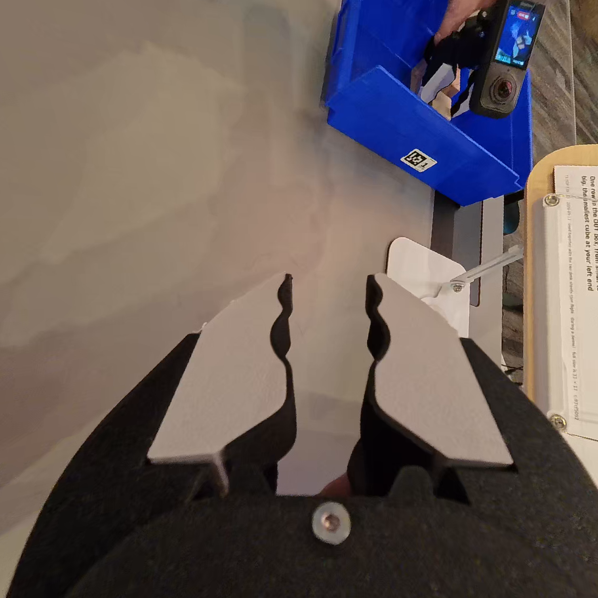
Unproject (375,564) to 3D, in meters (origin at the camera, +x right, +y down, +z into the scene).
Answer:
(0.011, 0.037, 0.044)

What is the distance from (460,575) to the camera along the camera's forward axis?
4.2cm

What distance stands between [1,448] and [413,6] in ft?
2.043

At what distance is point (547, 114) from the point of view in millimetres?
2386

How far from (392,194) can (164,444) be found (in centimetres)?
42.9

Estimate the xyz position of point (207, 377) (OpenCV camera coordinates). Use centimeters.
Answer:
(-2.2, 1.9, 8.1)

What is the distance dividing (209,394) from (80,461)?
2.5cm

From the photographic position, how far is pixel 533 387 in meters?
0.245

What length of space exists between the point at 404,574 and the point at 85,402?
0.269 m

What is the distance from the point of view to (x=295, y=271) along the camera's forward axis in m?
0.343

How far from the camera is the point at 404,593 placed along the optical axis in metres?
0.041

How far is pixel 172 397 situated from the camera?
76 mm

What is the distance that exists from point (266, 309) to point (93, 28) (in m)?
0.339

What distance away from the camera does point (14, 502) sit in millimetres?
224

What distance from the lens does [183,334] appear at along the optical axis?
28.4 cm

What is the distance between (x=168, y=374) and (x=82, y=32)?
0.348 m

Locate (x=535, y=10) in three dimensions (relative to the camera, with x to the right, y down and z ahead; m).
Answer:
(0.221, -0.269, 0.280)

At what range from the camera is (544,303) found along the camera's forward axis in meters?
0.246
